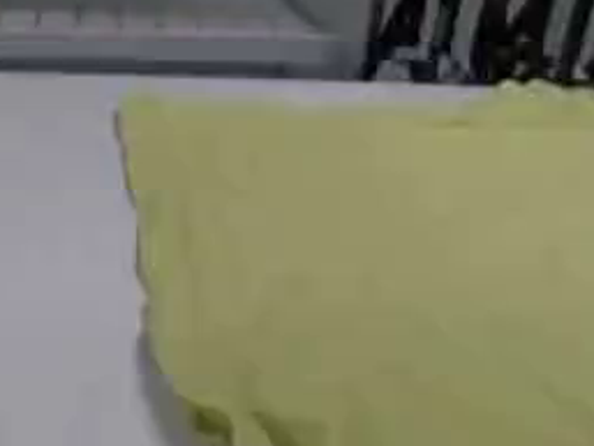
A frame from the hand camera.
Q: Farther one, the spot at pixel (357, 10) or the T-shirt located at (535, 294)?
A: The spot at pixel (357, 10)
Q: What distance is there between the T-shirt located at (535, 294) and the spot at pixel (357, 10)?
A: ~0.768 m
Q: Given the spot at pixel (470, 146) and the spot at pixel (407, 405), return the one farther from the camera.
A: The spot at pixel (470, 146)
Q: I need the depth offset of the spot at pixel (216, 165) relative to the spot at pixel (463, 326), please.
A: ~0.142 m
